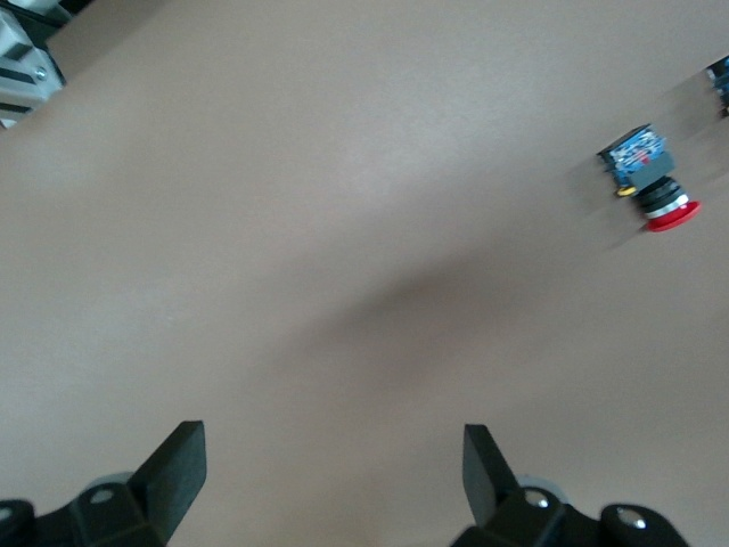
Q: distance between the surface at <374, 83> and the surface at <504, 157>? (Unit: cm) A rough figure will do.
Somewhere around 12 cm.
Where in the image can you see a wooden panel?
I can't answer that: there isn't a wooden panel in the photo.
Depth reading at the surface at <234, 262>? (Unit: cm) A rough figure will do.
The depth is 42 cm.
